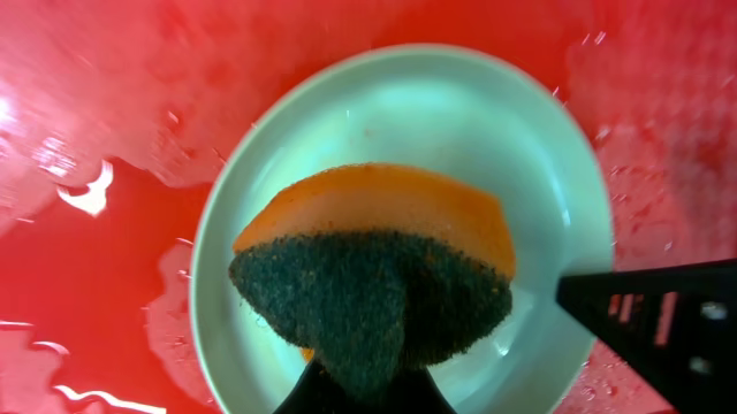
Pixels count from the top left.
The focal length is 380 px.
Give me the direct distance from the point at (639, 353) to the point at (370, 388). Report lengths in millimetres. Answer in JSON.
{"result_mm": 137}

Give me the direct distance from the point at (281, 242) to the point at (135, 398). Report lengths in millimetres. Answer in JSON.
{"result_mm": 122}

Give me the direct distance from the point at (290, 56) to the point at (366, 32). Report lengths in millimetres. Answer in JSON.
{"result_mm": 34}

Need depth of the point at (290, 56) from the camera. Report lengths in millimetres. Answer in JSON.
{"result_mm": 148}

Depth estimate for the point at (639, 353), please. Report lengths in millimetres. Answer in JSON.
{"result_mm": 149}

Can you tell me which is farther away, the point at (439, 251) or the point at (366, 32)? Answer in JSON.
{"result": "point at (366, 32)"}

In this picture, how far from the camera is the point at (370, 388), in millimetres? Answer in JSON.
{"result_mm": 71}

